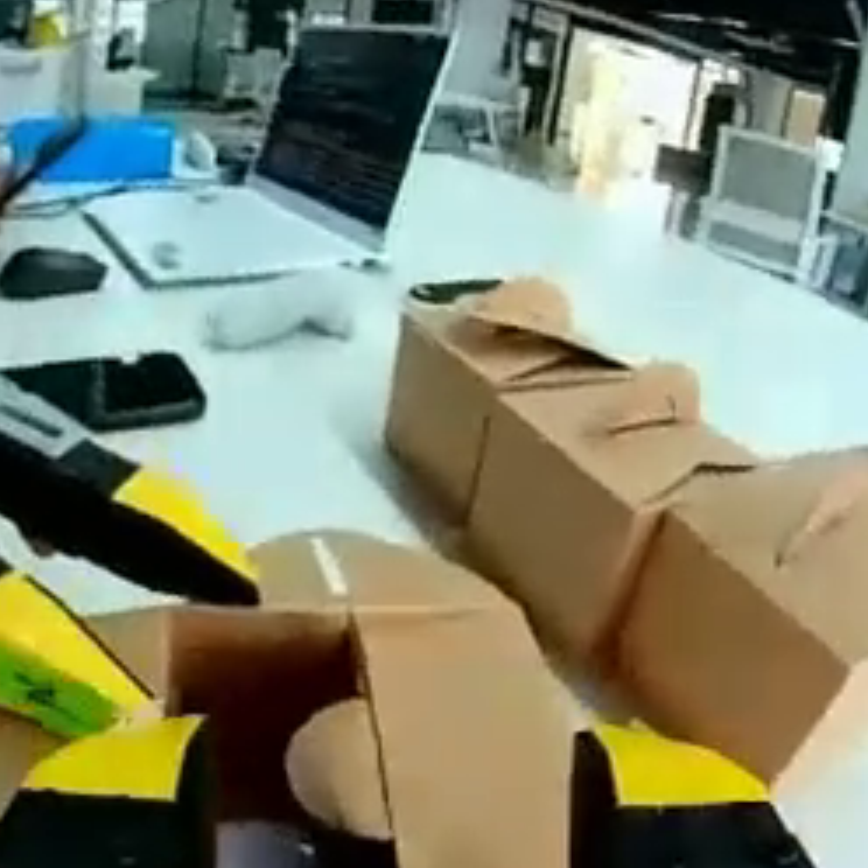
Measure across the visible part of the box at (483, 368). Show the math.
Actual size: about 13.0 cm
Endpoints: (392, 452), (563, 296)
Size in the image = sqrt((563 - 392)^2 + (452 - 296)^2) = 231 px
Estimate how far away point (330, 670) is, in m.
0.188
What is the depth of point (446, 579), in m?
0.207
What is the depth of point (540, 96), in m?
5.644
